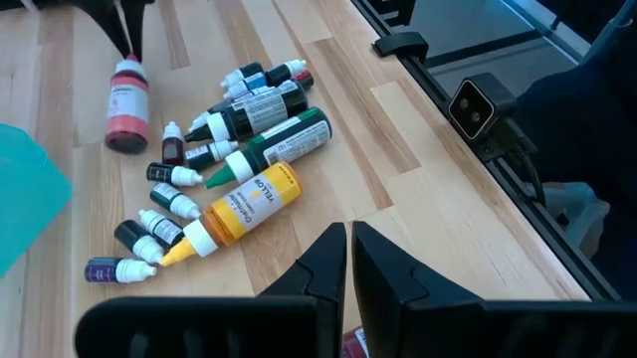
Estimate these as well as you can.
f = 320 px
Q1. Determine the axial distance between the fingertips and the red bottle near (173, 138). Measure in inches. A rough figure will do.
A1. 8 in

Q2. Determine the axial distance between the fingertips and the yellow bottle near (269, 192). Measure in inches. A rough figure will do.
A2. 5 in

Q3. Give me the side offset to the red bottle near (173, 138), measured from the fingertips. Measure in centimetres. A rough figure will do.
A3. left by 15 cm

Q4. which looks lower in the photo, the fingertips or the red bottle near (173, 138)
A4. the fingertips

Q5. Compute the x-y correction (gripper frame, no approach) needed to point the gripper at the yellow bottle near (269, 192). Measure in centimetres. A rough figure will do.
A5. left by 5 cm and down by 4 cm

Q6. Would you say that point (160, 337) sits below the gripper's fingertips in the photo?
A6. yes

